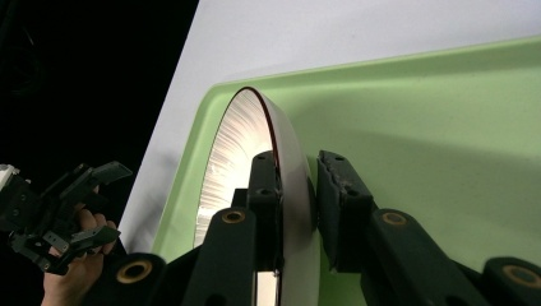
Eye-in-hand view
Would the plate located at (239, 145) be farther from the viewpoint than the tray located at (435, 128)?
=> yes
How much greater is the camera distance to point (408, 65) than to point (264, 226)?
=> 0.065 m
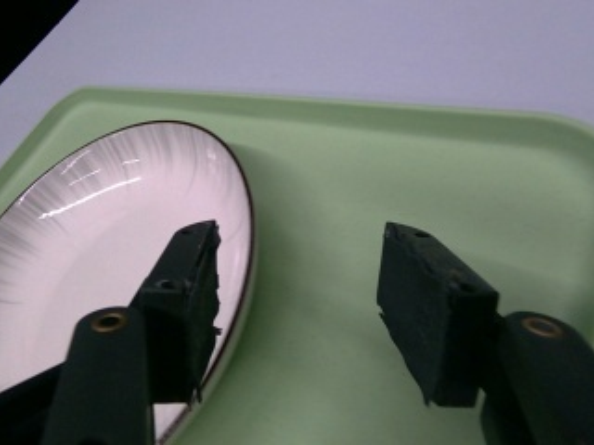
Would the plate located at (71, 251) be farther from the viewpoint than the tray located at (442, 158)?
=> yes
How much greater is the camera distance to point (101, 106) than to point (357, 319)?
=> 0.159 m
